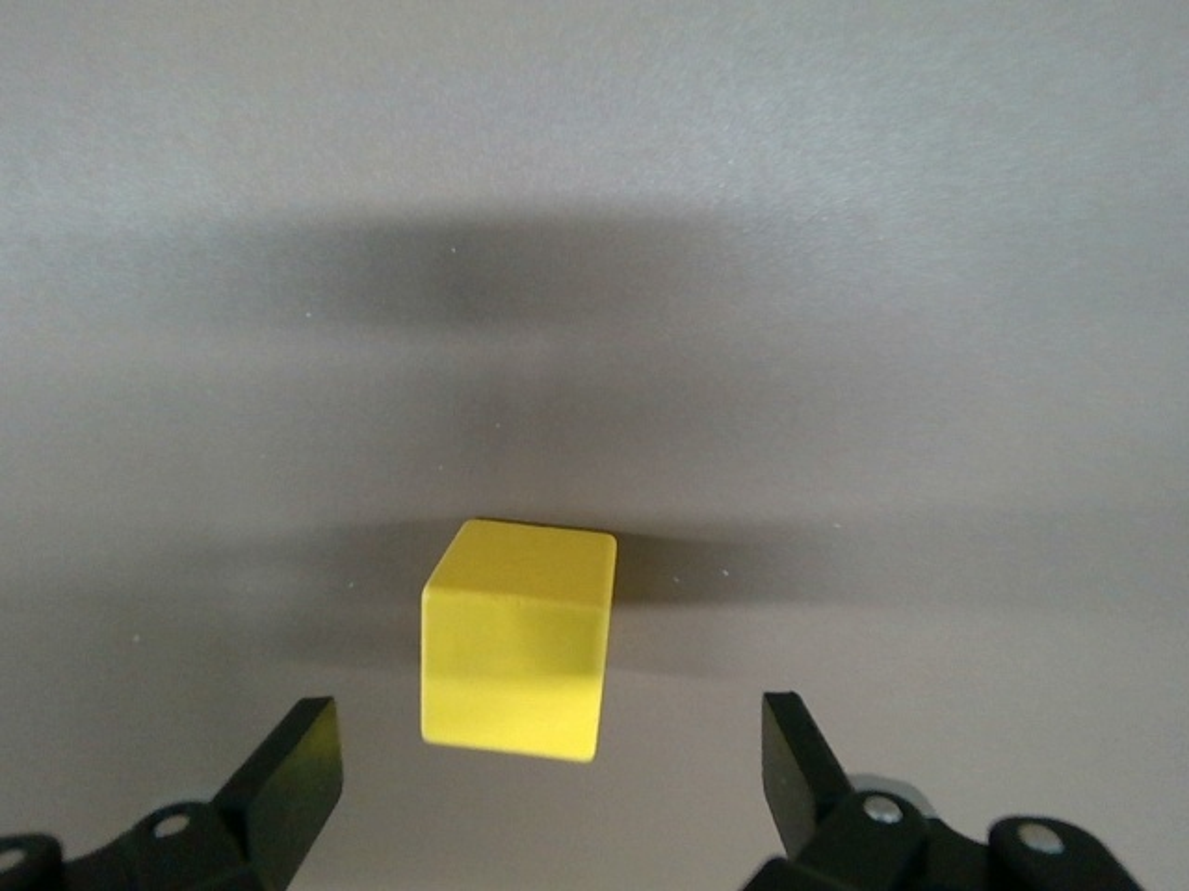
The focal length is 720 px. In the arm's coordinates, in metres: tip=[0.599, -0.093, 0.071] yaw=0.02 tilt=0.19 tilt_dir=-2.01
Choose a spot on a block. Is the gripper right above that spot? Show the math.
Block: at (517, 639)
Where the gripper would land: (568, 635)
Error right in the image ≈ -0.014 m
Error up in the image ≈ -0.002 m
Image right, in the arm's axes = (cos(yaw), sin(yaw)) = (cos(0.02), sin(0.02)) = (1.000, 0.020)
Image up, in the arm's axes = (-sin(yaw), cos(yaw)) = (-0.020, 1.000)
Move = error right × image right + error up × image up = -0.014 × (1.000, 0.020) + (-0.002) × (-0.020, 1.000) = (-0.014, -0.002) m
Target = tip + move = (0.599, -0.093) + (-0.014, -0.002) = (0.585, -0.095) m
Length of the move = √((-0.014)² + (-0.002)²) = 0.014 m
Lined up (within 0.02 m)? 0.014 < 0.02, so yes
